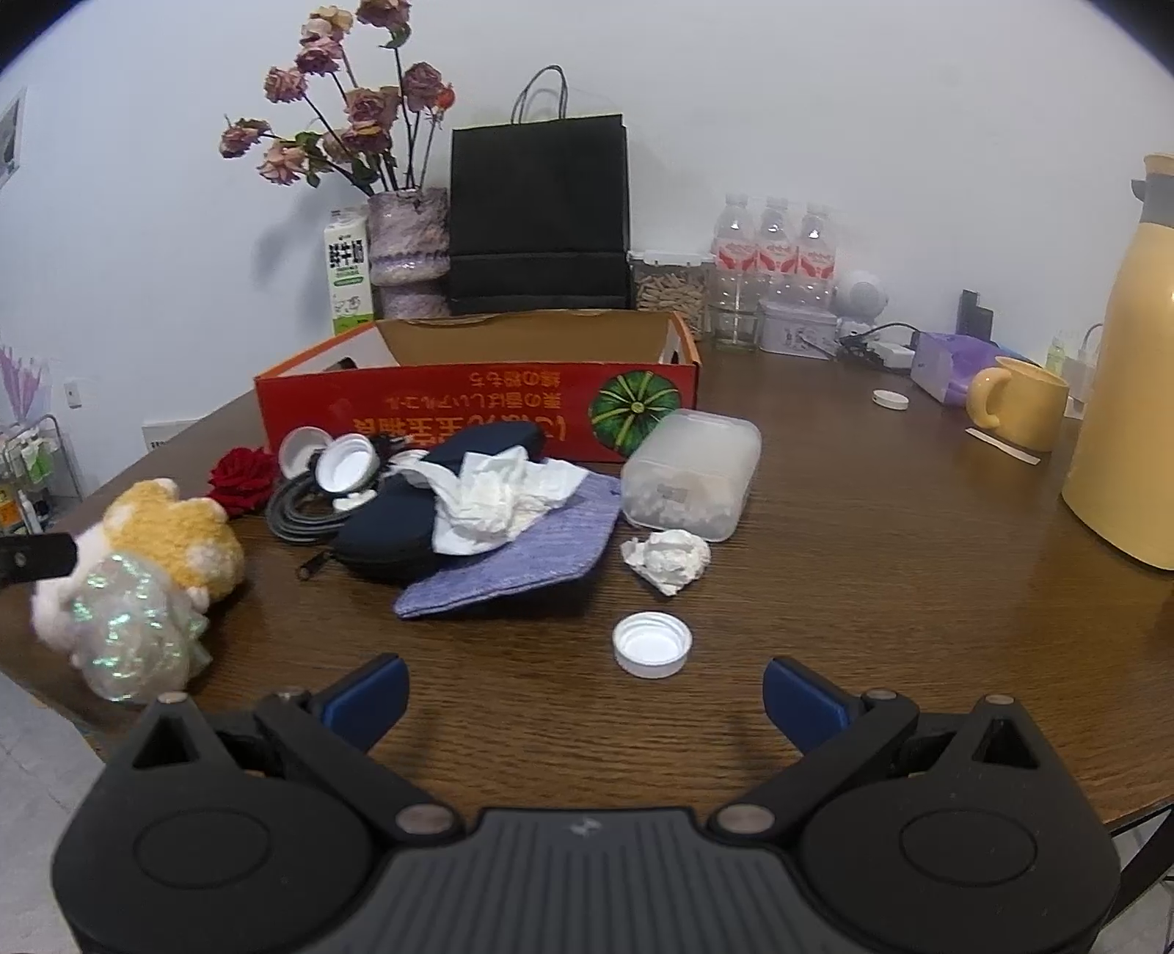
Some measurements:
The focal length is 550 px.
how wide would u say the white bottle cap is
In millimetres, please.
Answer:
I'd estimate 31 millimetres.
gripper aperture needed for the paper wad in millimetres?
Answer:
Something like 30 millimetres.
farther from camera: the yellow mug or the open red cardboard box?
Answer:
The yellow mug is deeper.
In this picture, how far from the camera is the purple cloth in millimetres?
Answer:
It's roughly 216 millimetres from the lens.
closer to camera: the white bottle cap or the dark pouch?
Answer:
The white bottle cap, it seems.
